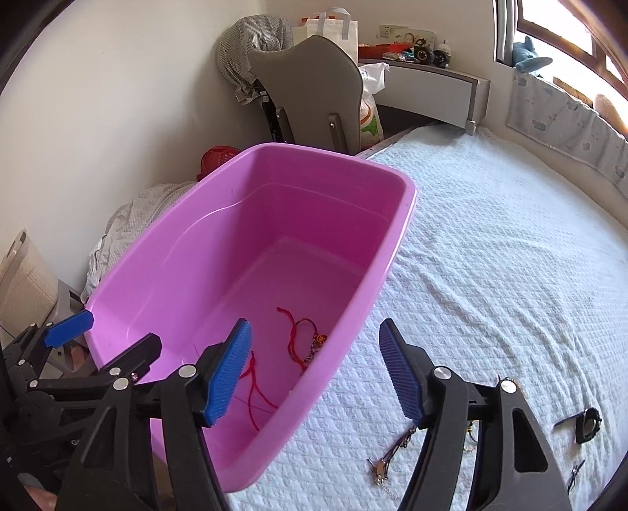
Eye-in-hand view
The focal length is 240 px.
the white quilted bed cover seen at (491, 256) distance to camera (mm) = 389
the point at (304, 423) distance from lens (mm) = 267
extra depth of the point at (246, 74) over the point at (256, 228) (mm) = 358
farther from lens, the point at (269, 83) or the point at (450, 164) = point at (269, 83)
